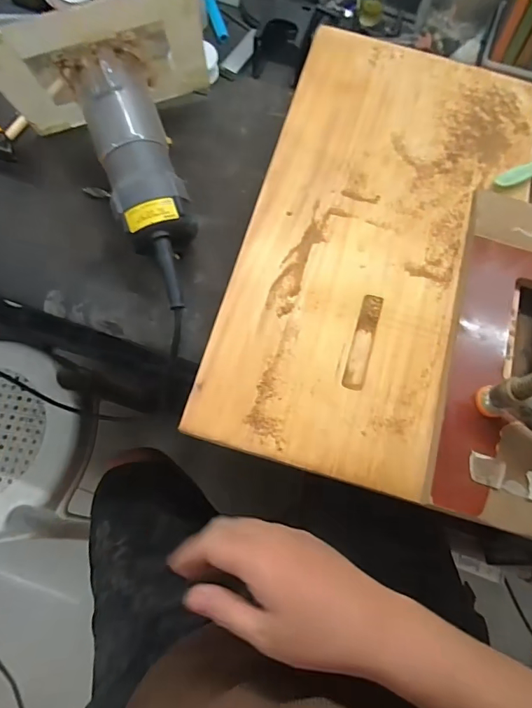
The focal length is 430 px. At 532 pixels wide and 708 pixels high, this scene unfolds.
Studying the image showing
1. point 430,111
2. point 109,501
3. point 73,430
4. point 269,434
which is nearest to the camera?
point 269,434

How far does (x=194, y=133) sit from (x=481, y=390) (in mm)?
429

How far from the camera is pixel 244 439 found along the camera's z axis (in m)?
0.383

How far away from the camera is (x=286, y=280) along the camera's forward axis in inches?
16.79

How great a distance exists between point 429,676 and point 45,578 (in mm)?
1109

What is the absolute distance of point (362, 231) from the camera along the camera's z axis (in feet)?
1.461

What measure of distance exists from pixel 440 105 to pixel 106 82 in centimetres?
37.6

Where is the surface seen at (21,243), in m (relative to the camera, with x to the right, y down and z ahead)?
(-0.262, -0.120, 0.466)

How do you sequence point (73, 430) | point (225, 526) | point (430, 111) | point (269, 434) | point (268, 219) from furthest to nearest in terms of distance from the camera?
point (73, 430), point (430, 111), point (268, 219), point (269, 434), point (225, 526)

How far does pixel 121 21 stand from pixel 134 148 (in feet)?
0.396

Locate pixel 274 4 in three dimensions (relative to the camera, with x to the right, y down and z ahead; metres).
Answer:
(0.012, -0.471, 0.560)

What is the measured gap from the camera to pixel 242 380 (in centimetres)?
39.7

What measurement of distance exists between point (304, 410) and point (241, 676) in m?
0.222

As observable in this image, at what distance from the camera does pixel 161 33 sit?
1.384ft

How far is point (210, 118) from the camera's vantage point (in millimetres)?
527

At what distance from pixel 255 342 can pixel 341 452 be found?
12.7 cm

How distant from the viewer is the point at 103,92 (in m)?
0.406

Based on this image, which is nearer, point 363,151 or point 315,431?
point 315,431

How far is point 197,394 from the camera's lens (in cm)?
39.1

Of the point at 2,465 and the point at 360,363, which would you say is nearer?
the point at 360,363

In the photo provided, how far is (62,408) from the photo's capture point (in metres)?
0.720

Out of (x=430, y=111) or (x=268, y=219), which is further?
(x=430, y=111)

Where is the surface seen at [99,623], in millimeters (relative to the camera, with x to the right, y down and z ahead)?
(-205, 334, 557)
